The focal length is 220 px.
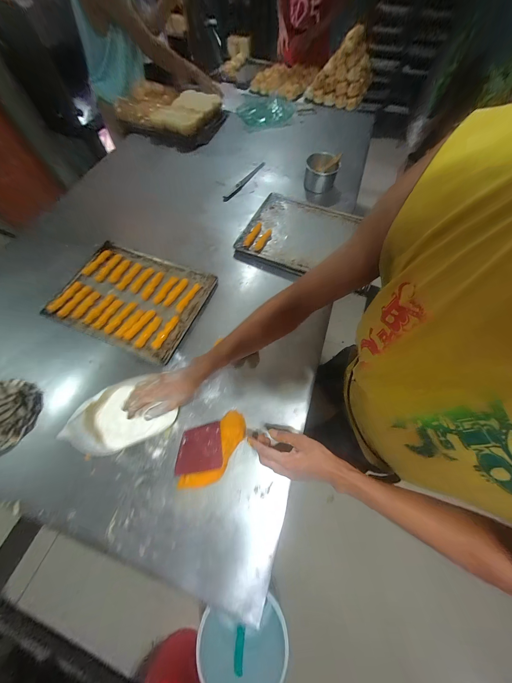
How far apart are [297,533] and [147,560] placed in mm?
1626

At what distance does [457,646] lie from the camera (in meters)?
1.125

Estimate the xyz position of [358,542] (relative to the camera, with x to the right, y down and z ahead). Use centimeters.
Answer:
(73.3, 144.0, 154.2)

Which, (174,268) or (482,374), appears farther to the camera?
(174,268)

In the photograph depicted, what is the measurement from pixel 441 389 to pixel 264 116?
1.538 metres

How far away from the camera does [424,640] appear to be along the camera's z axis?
116.5 centimetres

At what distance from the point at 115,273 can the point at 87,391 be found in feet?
1.265

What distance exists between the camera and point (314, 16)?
4.588ft

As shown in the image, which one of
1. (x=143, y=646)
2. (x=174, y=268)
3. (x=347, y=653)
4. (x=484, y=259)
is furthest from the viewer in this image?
(x=347, y=653)

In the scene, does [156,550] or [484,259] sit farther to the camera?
[156,550]

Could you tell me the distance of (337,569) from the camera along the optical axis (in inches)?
56.78

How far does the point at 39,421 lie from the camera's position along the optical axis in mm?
526

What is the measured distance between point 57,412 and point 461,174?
82.2cm

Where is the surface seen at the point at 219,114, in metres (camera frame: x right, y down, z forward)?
(-0.189, -1.166, 1.106)

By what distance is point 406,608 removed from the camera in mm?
1274

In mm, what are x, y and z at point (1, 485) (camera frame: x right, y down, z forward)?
(-556, 314, 470)

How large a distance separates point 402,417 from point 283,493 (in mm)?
314

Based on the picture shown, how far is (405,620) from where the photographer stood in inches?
48.80

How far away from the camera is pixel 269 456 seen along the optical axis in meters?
0.380

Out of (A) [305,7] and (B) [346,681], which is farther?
(A) [305,7]

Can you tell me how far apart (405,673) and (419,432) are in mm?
1871

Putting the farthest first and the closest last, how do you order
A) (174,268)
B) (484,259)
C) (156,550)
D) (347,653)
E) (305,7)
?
(305,7), (347,653), (174,268), (156,550), (484,259)

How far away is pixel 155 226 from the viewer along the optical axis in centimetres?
95.0
